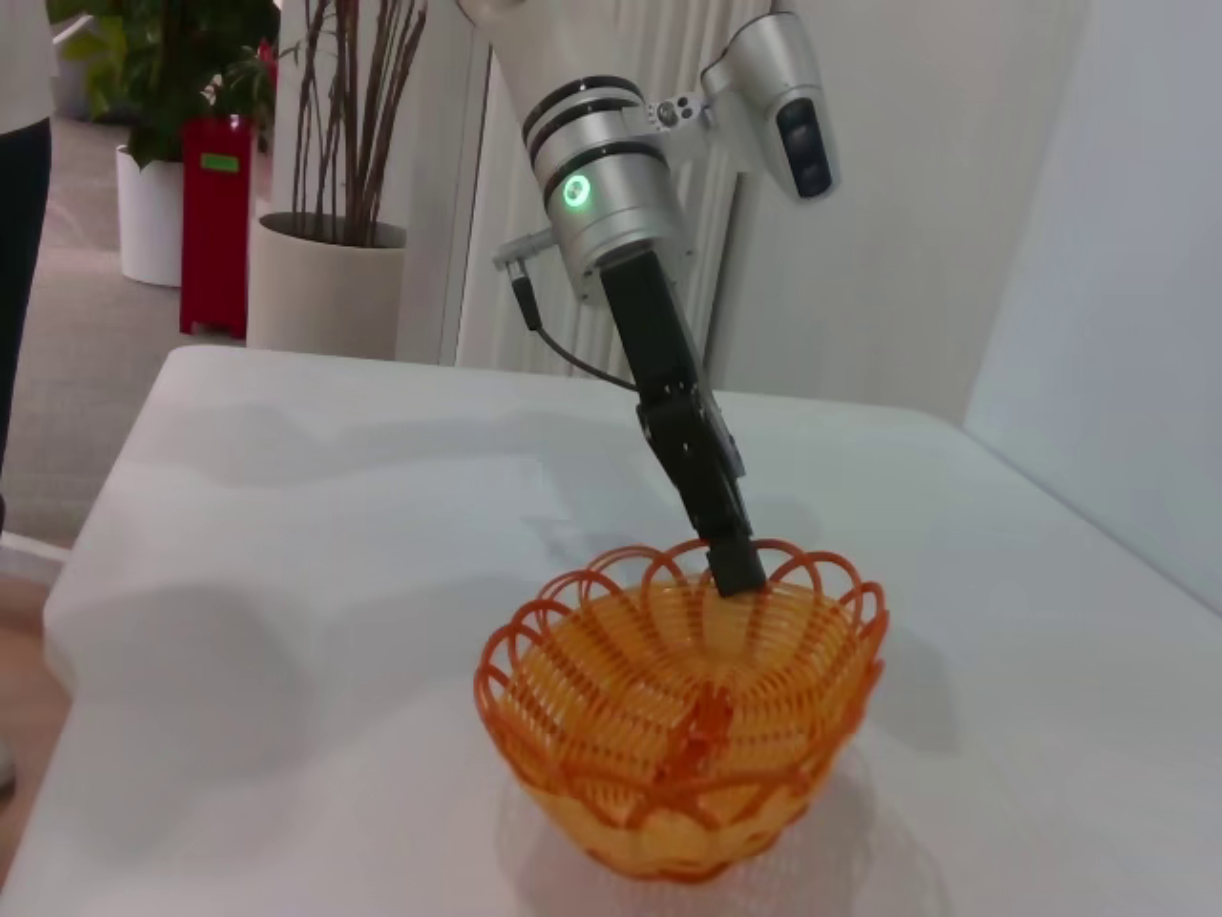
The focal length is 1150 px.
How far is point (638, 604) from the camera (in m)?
0.459
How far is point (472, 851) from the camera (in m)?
0.380
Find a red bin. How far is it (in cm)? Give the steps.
Pixel: (216, 213)
Opposite edges: (216, 331), (218, 119)
Size in pixels = √((218 - 216)² + (331 - 119)²) = 212 px
Actual size ≈ 60.2 cm
Depth = focal length · actual size / size in pixels = 1150 · 60.2 / 212 = 326.6 cm
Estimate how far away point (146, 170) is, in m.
3.512
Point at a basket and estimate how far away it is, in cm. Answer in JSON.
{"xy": [669, 734], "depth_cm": 41.3}
